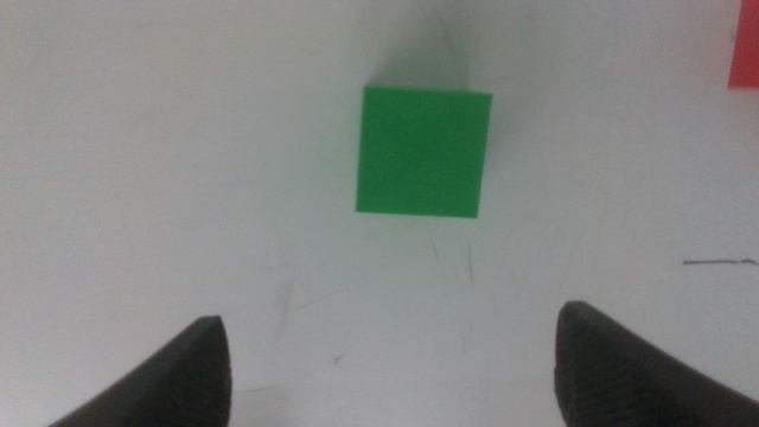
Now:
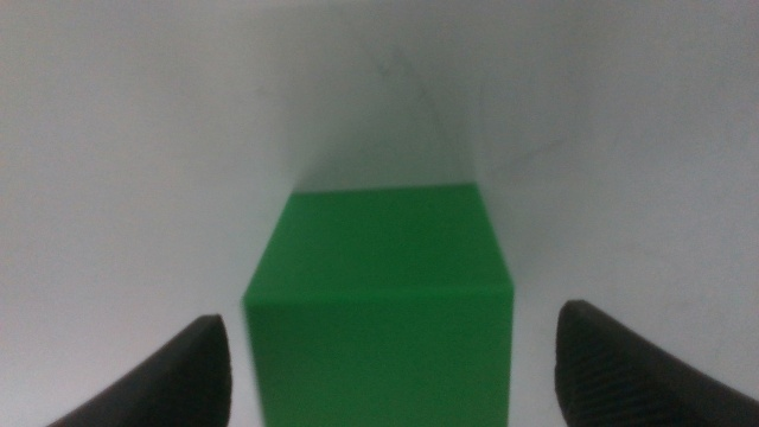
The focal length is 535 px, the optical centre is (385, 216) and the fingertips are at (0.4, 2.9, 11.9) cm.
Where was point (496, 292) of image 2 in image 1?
[480, 93]
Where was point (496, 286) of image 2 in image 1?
[480, 91]
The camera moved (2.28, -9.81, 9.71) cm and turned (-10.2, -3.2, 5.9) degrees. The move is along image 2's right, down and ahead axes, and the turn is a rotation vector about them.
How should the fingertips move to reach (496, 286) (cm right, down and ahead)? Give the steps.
Same point in image 1: (480, 91)
Lens distortion: small
Corrected for the turn = (480, 91) rotated by (10.2, 3.2, -5.9) degrees = (499, -29)
Disparity in y = -29 - 286 = -315 px
Pixels from centre = -29 - 216 = -245 px
Depth = (focal length · move down - pixels from centre · move ahead) / disparity = (535 · (-9.81) - (-245) · 9.71) / (-315) = (-5248.35 - (-2378.95)) / (-315) = -2869.4 / (-315) = 9.1 cm
Right of the camera = (x - centre x) · depth / focal length = (496 - 385) · 9.1 / 535 = 1.9 cm
Down from the camera = (y - centre y) · depth / focal length = (286 - 216) · 9.1 / 535 = 1.2 cm
Offset = (right, down, depth) - fingertips = (1.9, 1.2, 9.1) - (0.4, 2.9, 11.9) = (1.5, -1.7, -2.8) cm
Would the fingertips close on that exact spot? no
